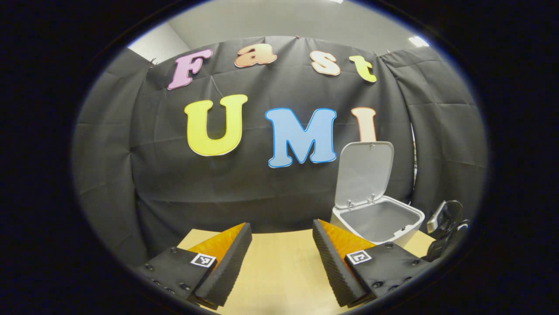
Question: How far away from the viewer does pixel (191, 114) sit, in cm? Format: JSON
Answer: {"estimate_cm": 54.0}

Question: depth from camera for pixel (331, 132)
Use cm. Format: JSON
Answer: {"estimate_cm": 58.0}

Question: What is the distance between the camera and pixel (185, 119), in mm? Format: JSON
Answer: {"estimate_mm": 541}

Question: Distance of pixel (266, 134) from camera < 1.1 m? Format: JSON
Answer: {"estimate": true}

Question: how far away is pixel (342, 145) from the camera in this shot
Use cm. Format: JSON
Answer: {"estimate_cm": 58.0}

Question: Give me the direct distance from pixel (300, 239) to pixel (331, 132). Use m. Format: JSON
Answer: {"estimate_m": 0.557}

